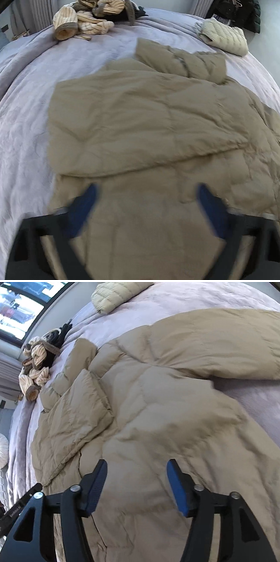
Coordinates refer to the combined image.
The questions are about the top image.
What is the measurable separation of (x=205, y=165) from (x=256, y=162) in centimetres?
12.7

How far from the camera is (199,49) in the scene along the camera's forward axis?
0.386 metres

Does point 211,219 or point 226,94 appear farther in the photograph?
point 226,94

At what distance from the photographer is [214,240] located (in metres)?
0.125

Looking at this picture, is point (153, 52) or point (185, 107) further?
point (153, 52)

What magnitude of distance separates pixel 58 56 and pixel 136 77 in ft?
1.221

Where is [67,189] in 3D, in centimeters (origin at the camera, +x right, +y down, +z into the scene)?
(-9.3, 6.1, 14.2)

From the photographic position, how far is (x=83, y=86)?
192mm

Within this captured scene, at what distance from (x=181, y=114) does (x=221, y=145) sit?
0.081m

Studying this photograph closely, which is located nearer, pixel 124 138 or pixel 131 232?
pixel 131 232

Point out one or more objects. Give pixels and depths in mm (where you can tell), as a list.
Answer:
- large beige puffer coat (157, 120): 186 mm
- lavender bed cover (17, 128)
- folded pale quilted jacket (225, 36)

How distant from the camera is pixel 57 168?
0.151 metres

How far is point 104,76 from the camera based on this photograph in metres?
0.203

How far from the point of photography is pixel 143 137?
18.2 cm

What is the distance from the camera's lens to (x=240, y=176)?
0.550 ft

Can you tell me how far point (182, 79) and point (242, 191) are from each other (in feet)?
0.717

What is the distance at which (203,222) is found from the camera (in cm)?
13.9

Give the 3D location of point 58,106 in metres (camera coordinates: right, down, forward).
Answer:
(-0.136, -0.056, 0.189)
